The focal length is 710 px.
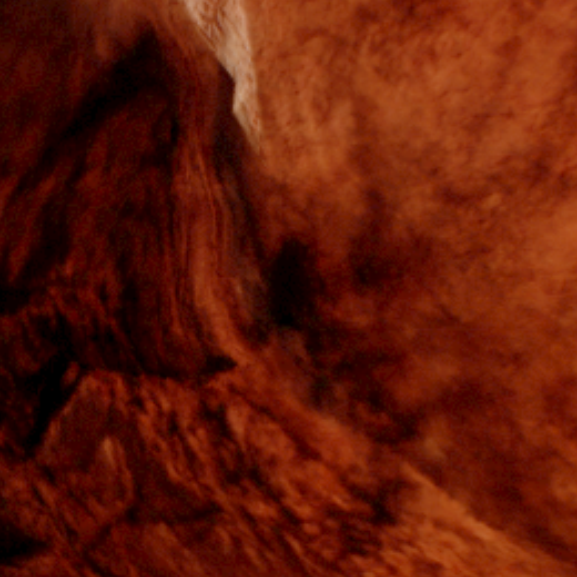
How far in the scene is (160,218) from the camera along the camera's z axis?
5355 mm

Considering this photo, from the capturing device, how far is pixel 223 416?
5.00m

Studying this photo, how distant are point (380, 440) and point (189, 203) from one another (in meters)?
2.03

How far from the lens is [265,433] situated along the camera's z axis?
4852 mm

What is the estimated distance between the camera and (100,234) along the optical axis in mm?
5431

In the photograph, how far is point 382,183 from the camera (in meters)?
3.99

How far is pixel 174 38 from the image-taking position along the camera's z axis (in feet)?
16.3

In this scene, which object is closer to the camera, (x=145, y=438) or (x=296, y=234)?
(x=296, y=234)

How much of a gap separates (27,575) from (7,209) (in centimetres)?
389

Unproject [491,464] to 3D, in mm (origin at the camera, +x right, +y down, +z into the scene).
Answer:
(1052, 952, 4281)

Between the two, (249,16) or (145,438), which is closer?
(249,16)

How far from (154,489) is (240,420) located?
1.13m

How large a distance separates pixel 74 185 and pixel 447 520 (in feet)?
11.9

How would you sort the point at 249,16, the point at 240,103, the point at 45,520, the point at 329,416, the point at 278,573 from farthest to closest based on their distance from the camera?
1. the point at 45,520
2. the point at 278,573
3. the point at 329,416
4. the point at 240,103
5. the point at 249,16

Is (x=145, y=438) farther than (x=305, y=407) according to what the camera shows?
Yes

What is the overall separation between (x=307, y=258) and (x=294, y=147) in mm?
664

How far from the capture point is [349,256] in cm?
422

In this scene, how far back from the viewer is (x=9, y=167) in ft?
19.1

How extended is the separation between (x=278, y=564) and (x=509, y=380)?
2.31m

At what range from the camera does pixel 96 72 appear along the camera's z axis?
5610 millimetres

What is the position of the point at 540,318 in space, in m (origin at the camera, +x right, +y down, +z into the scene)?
(1.20, 0.14, 3.92)

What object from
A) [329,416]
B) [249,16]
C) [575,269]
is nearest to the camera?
[575,269]

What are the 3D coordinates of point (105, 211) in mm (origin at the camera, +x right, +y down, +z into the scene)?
(-1469, -614, 5474)
